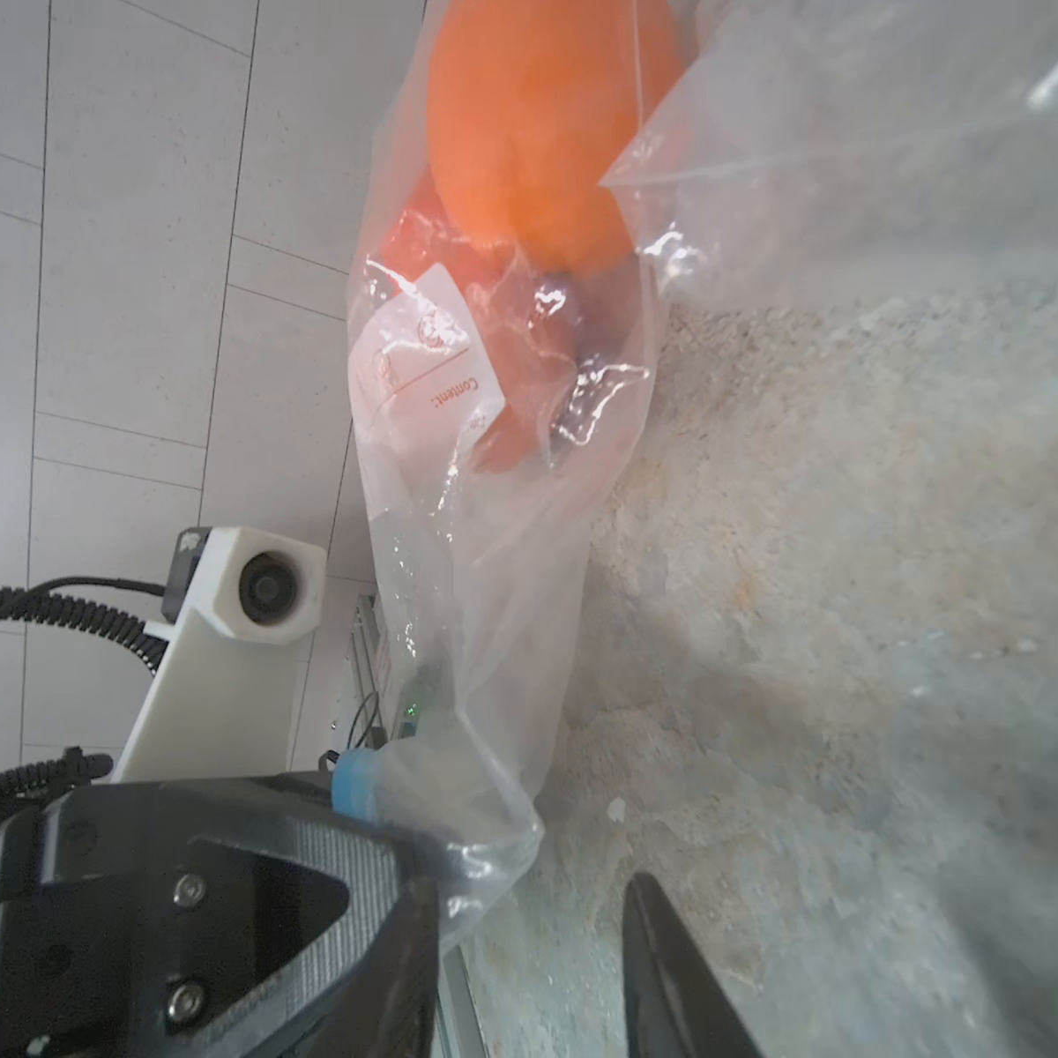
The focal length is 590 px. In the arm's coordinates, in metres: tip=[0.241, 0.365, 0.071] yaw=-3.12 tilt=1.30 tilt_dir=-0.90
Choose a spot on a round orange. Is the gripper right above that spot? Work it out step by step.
Round orange: at (539, 100)
Going straight down, the gripper lands at: (809, 878)
Offset right in the image ~ 0.015 m (measured parallel to the ground, though from here the point appears left of the landing spot)
Offset up in the image ~ 0.157 m
Image right, in the arm's axes = (cos(yaw), sin(yaw)) = (cos(-3.12), sin(-3.12)) = (-1.000, -0.022)
Image up, in the arm's axes = (-sin(yaw), cos(yaw)) = (0.022, -1.000)
Move = offset right * image right + offset up * image up = 0.015 * (-1.000, -0.022) + 0.157 * (0.022, -1.000) = (-0.012, -0.157) m
Goal = tip + move = (0.241, 0.365) + (-0.012, -0.157) = (0.229, 0.208) m
Length of the move = sqrt((-0.012)**2 + (-0.157)**2) = 0.157 m
Lined up (within 0.02 m)? 0.157 >= 0.02, so no
